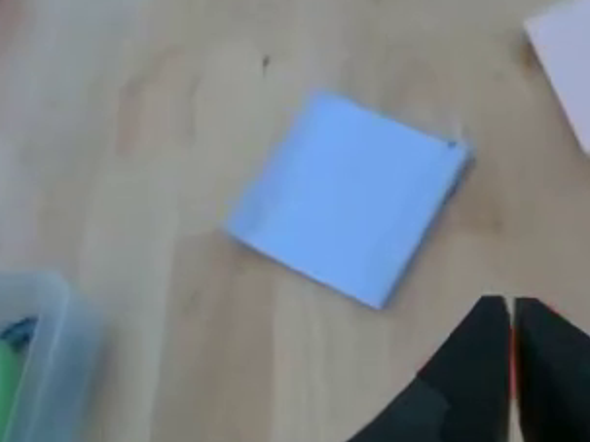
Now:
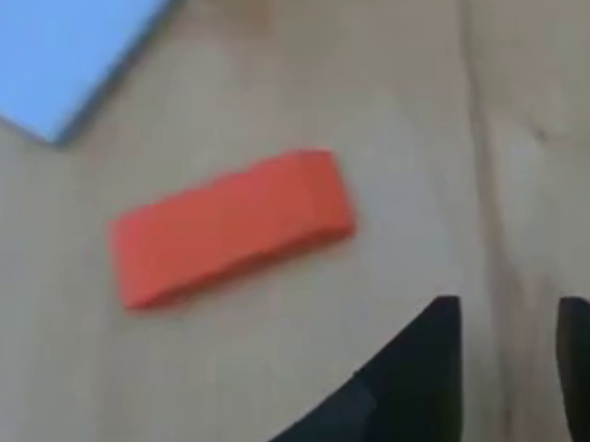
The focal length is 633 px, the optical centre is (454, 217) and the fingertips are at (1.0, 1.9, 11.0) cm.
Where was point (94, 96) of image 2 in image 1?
[400, 277]
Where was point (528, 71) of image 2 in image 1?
out of view
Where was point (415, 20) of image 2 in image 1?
out of view
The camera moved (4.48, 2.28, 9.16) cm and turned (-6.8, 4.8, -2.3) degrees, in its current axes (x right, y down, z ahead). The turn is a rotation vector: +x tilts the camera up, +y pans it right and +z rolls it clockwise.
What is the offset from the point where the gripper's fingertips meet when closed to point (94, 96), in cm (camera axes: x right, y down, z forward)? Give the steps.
Match in image 1: (400, 277)
Lens distortion: small
With the camera's turn undone = (400, 277) rotated by (6.8, -4.8, 2.3) degrees = (345, 199)
Shift in x = 345 - 94 = 251 px
Pixels from centre = 345 - 454 = -109 px
Depth = (focal length * move right - pixels from centre * move ahead) / shift = (633 * 4.48 - (-109) * 9.16) / 251 = (2835.84 - (-998.44)) / 251 = 3834.28 / 251 = 15.3 cm
Right of the camera = (x - centre x) * depth / focal length = (94 - 454) * 15.3 / 633 = -8.7 cm
Down from the camera = (y - centre y) * depth / focal length = (96 - 217) * 15.3 / 633 = -2.9 cm
From the fingertips = (right, down, depth) - fingertips = (-8.7, -2.9, 15.3) - (1.0, 1.9, 11.0) = (-9.7, -4.8, 4.3) cm
Between the fingers? no
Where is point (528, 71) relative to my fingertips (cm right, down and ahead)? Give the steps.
Match in image 1: out of view, so can't triangulate
Estimated depth ≈ 14.3 cm
Right of the camera = (x - centre x) * depth / focal length = (528 - 454) * 14.3 / 633 = 1.7 cm
Down from the camera = (y - centre y) * depth / focal length = (71 - 217) * 14.3 / 633 = -3.3 cm
From the fingertips = (right, down, depth) - fingertips = (1.7, -3.3, 14.3) - (1.0, 1.9, 11.0) = (0.7, -5.2, 3.3) cm
Between the fingers? no
